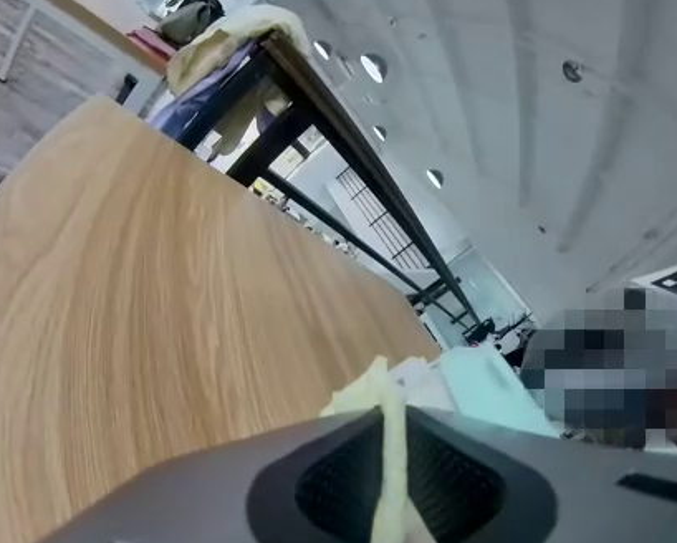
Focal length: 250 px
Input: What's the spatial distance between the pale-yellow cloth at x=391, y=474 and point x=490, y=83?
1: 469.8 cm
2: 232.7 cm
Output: 1
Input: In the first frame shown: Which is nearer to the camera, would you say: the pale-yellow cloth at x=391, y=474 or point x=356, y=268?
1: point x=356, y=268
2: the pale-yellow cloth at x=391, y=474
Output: 2
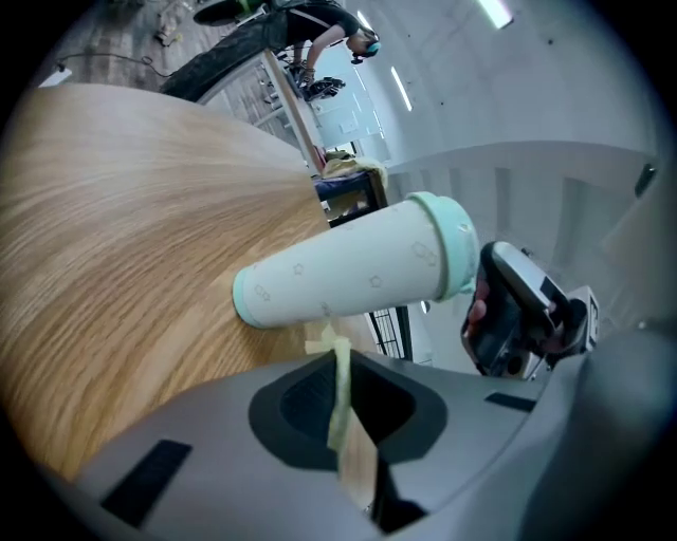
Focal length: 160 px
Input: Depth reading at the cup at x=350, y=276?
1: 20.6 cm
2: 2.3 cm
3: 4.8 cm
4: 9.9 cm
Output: 4
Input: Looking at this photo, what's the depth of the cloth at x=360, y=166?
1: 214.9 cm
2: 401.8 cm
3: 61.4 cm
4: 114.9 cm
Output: 3
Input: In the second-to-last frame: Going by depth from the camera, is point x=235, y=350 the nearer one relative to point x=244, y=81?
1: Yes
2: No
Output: 1
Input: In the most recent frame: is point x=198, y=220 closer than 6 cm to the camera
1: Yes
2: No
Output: 2
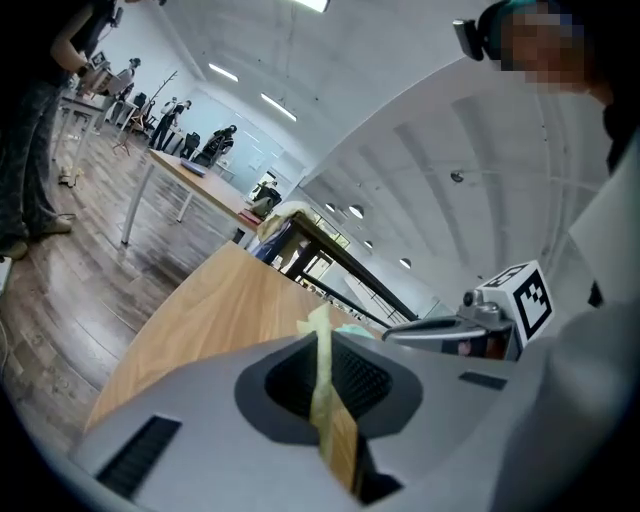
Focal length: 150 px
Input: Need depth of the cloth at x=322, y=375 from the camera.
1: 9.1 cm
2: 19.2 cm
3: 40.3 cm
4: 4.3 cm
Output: 1
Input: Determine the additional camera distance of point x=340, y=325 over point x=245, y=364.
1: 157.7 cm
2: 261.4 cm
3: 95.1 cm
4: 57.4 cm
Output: 4
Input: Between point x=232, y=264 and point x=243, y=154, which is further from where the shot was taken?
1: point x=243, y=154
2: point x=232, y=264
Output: 1
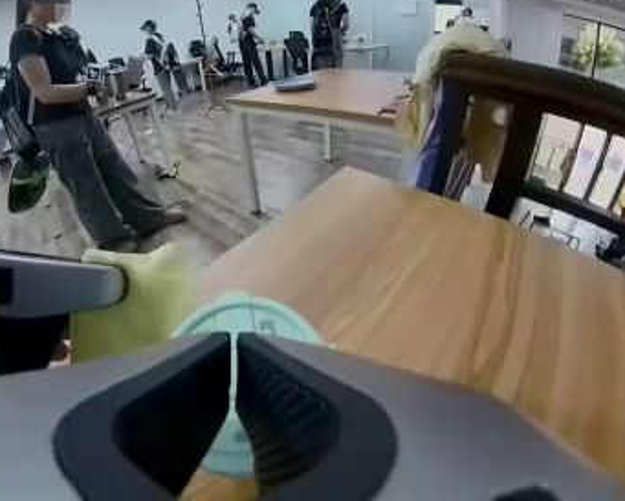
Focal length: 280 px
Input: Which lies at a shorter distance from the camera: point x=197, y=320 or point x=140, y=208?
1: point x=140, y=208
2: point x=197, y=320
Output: 2
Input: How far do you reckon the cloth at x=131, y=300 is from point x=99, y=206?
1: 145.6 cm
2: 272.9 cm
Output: 1
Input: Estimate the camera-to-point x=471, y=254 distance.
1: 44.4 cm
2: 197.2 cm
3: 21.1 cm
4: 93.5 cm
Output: 1
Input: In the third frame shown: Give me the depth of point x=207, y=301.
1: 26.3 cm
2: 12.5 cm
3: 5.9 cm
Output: 1
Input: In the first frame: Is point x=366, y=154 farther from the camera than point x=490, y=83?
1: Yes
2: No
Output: 2
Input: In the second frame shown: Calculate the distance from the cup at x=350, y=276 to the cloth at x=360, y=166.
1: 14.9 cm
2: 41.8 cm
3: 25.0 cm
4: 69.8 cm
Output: 4
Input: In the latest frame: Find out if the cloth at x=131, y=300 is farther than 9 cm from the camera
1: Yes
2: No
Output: 1
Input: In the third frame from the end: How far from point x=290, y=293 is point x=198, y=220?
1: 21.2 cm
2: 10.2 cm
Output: 2
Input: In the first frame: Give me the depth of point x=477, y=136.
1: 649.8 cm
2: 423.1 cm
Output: 2
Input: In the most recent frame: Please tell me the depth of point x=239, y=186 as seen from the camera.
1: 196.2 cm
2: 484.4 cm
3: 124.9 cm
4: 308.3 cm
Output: 1
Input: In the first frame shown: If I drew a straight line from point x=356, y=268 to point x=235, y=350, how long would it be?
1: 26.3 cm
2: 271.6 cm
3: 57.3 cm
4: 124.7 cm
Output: 3
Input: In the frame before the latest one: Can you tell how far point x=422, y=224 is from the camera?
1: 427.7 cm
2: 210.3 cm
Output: 1
